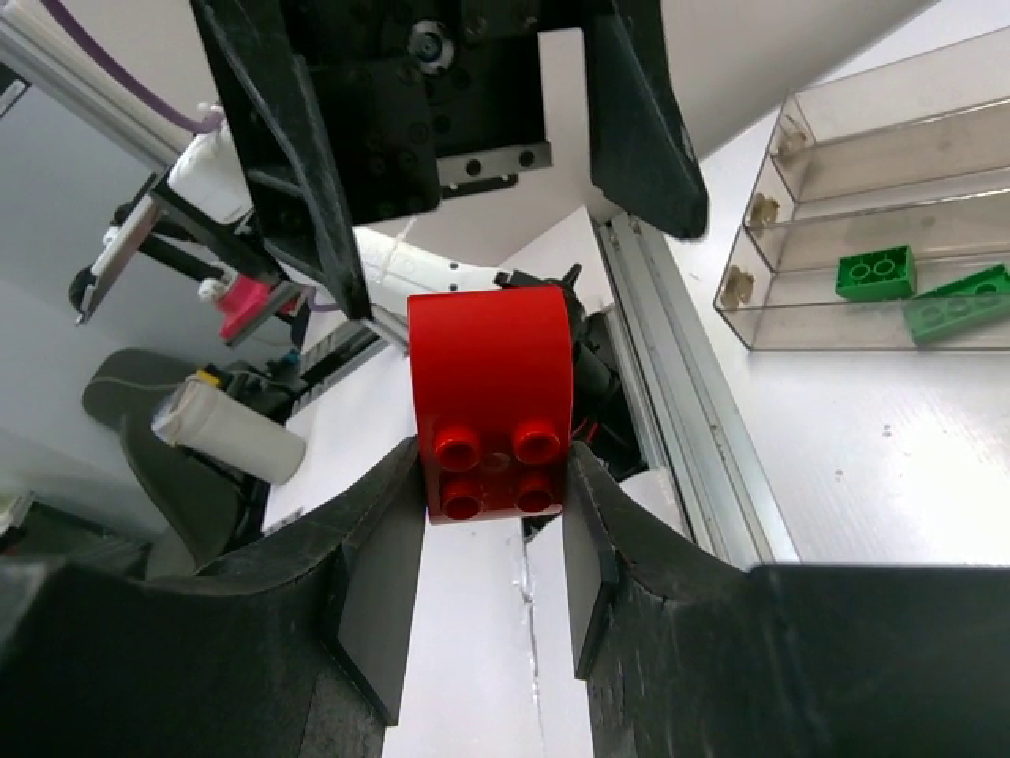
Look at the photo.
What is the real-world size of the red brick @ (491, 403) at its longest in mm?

50 mm

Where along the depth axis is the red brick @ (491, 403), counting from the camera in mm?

123 mm

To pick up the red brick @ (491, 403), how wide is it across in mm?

32 mm

